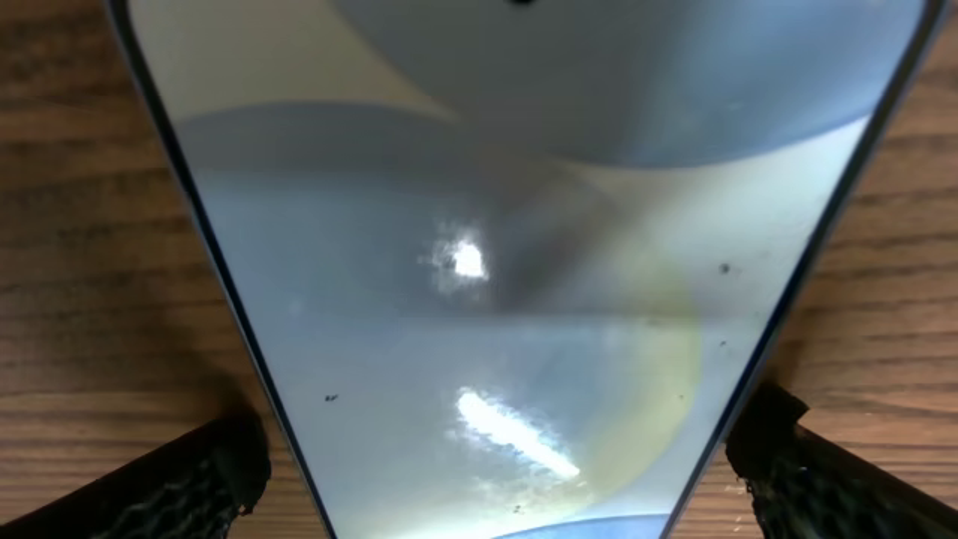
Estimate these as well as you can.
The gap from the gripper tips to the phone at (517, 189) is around 2.2 inches.
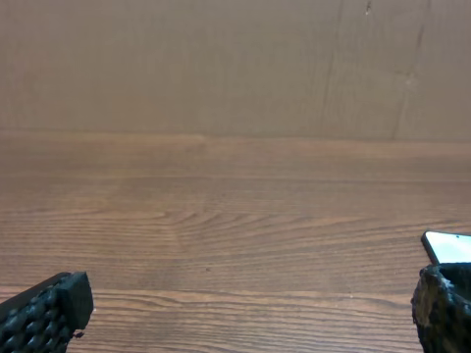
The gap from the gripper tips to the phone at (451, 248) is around 13.6 inches.
